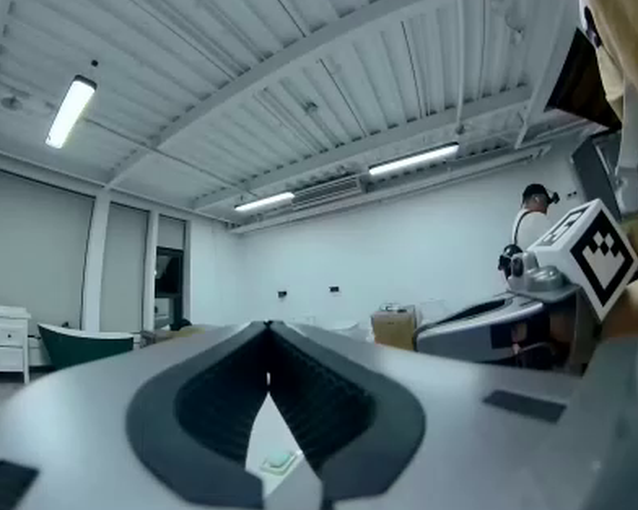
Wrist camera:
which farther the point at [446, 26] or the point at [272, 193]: the point at [272, 193]
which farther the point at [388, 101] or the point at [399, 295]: the point at [399, 295]
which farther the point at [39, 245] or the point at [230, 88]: the point at [39, 245]
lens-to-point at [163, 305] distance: 4.00 meters
